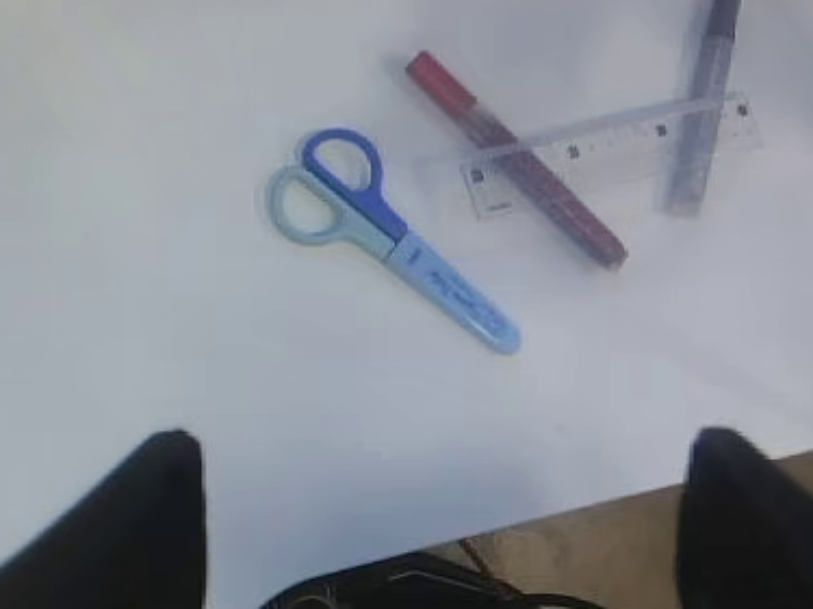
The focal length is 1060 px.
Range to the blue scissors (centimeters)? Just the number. 43.4
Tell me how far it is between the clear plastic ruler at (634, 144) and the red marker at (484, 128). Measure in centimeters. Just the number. 7.8
